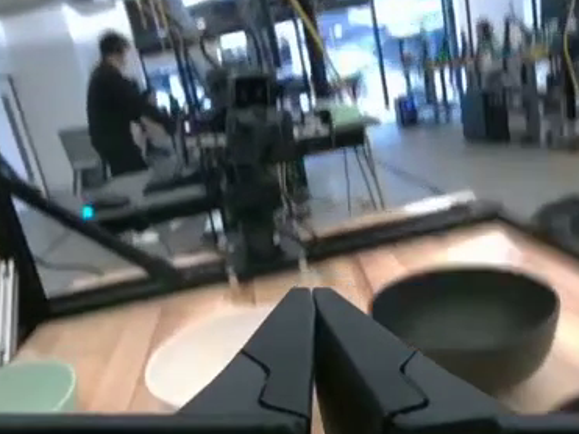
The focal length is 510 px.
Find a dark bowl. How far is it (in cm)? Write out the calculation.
Location: (472, 316)
Edges: (407, 277), (546, 355)
Size in pixels = √((546 - 407)² + (355 - 277)²) = 159 px
Real size ≈ 13.9 cm
Distance from the camera = focal length · real size / size in pixels = 510 · 13.9 / 159 = 44.6 cm
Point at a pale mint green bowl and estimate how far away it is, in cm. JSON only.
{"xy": [25, 387], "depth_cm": 47.2}
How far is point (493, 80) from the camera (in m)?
4.708
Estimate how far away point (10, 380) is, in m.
0.474
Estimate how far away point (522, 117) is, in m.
4.543
